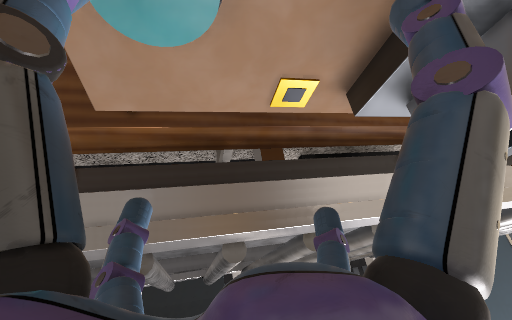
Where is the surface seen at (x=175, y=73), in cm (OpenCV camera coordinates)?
(-10.1, -10.8, 32.7)

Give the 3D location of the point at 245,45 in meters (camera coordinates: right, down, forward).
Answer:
(-0.012, -0.134, 0.307)

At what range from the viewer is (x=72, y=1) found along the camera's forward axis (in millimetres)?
94

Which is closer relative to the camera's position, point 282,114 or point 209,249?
point 282,114

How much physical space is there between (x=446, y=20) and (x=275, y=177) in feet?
2.29

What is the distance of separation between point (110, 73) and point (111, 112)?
359mm

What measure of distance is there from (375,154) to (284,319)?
116.33 inches

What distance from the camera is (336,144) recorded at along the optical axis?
0.87 metres

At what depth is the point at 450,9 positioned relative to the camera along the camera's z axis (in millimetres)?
92

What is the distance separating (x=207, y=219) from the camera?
0.62m

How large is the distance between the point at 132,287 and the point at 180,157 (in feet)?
6.96

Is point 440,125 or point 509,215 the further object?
point 509,215

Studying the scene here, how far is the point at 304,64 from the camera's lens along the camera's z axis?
13.73 inches

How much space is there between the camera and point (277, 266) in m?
0.04

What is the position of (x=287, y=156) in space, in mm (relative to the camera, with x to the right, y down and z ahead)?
(300, -33, 2494)

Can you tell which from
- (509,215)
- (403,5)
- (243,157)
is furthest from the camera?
(243,157)

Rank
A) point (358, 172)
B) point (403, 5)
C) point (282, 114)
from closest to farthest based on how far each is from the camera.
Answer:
point (403, 5) → point (282, 114) → point (358, 172)

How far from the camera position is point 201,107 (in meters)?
0.39

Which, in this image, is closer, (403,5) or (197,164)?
(403,5)

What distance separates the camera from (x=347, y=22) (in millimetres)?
301

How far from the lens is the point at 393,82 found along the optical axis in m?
0.34

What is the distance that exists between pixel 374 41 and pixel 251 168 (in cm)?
50.4

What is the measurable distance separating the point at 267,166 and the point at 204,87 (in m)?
0.46
